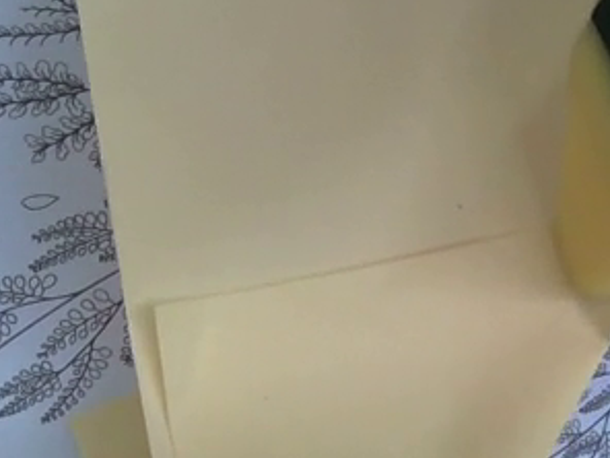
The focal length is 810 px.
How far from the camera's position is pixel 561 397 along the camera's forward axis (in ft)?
0.43

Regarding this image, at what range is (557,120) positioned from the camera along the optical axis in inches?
5.67

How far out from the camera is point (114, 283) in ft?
0.55

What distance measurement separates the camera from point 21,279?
16.7cm

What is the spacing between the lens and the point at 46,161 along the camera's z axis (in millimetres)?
179

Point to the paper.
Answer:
[328,213]
